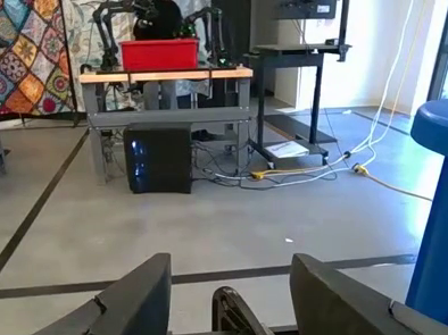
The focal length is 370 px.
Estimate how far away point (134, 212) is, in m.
2.462
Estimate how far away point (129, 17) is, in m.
3.062
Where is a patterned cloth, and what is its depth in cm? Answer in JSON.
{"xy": [30, 72], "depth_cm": 454.9}
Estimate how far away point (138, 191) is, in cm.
275.1
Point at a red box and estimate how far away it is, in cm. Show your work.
Position in the image: (154, 55)
Endpoints: (123, 56), (197, 54)
Apparent size = sqrt((197 - 123)^2 + (56 - 54)^2) = 74 px
Physical size ≈ 51.6 cm
Depth = focal length * physical size / apparent size = 370 * 51.6 / 74 = 258.0 cm
